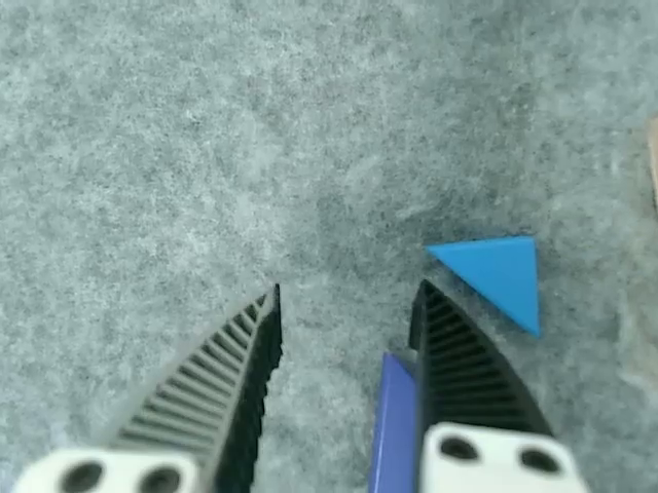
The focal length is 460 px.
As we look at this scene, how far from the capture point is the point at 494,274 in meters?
0.148

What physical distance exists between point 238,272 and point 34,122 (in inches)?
3.60

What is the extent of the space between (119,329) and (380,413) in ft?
0.313

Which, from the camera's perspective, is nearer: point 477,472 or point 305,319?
point 477,472

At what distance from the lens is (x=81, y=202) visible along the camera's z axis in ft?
0.543

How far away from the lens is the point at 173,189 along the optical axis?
163mm

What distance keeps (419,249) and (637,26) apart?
100 millimetres

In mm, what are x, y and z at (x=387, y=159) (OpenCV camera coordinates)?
(20, -30, 157)

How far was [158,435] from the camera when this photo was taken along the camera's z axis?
0.080m

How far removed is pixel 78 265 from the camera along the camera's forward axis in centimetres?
16.6

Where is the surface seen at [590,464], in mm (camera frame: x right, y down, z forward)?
(86, 70, 151)

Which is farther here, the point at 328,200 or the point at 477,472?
the point at 328,200

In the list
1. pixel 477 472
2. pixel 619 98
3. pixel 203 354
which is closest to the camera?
pixel 477 472

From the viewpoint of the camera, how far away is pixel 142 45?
16.4 cm

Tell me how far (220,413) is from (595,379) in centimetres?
12.6

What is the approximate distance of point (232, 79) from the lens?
0.161 meters

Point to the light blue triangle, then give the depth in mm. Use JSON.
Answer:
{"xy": [496, 278], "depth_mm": 148}

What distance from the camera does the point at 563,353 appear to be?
5.98 inches
